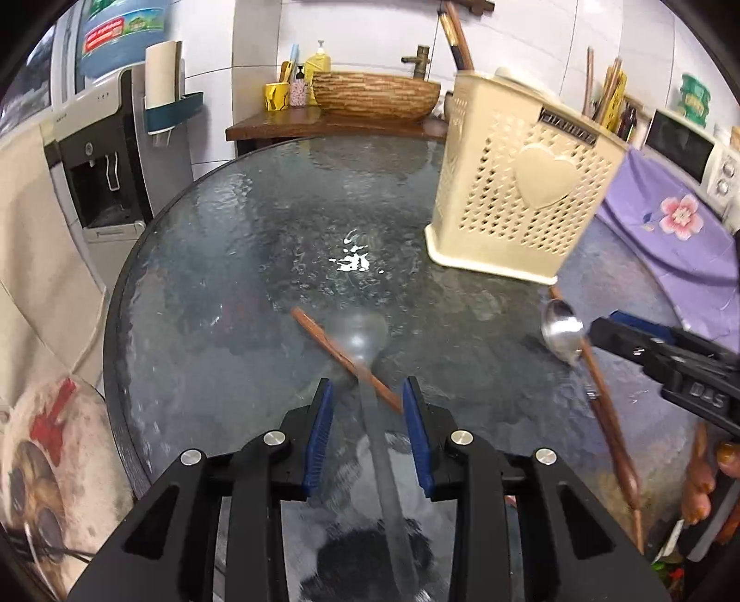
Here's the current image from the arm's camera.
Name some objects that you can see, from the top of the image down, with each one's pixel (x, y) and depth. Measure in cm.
woven basin: [358, 94]; 56.3 cm
yellow mug: [276, 94]; 71.5 cm
cream plastic utensil basket: [523, 174]; 16.1 cm
brown wooden chopstick: [315, 331]; 17.3 cm
metal spoon: [562, 331]; 17.0 cm
metal spoon: [360, 334]; 17.6 cm

